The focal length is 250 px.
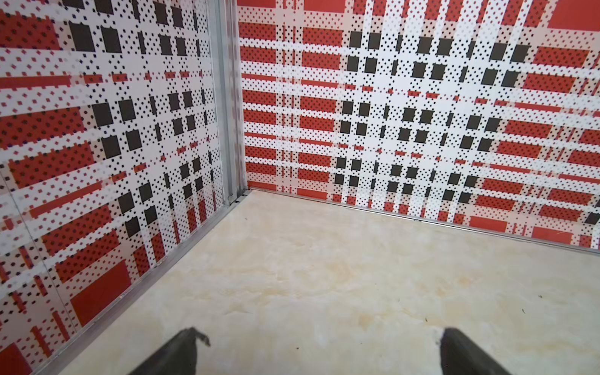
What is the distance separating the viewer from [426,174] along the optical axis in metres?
0.471

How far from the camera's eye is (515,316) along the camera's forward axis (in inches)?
10.82

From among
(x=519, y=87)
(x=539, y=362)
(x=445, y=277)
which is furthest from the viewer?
(x=519, y=87)

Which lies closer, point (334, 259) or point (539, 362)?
point (539, 362)

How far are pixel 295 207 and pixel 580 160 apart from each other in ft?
1.601

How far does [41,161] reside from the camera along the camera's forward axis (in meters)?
0.243

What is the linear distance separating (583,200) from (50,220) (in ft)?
2.467

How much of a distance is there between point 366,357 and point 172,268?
0.248m

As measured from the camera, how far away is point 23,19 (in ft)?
0.718

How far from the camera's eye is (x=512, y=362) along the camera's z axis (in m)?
0.229

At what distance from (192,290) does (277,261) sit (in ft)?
0.348

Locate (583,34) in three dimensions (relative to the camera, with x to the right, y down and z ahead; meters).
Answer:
(0.396, -0.200, 0.334)

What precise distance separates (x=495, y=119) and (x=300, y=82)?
0.332 metres

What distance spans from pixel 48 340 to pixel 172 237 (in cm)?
17.1

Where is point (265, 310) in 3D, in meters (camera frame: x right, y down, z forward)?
(-0.036, 0.126, 0.276)

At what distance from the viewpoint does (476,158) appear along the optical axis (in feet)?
1.426

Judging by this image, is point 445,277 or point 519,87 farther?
point 519,87

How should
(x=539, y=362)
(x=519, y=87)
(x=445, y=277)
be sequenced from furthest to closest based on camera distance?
(x=519, y=87) → (x=445, y=277) → (x=539, y=362)

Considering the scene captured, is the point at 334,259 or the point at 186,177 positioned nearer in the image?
the point at 334,259

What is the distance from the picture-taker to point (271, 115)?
1.625ft

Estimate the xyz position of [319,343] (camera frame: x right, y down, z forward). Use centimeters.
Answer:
(2.0, 14.4, 24.4)

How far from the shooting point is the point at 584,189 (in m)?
0.407

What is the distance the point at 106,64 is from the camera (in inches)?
11.18
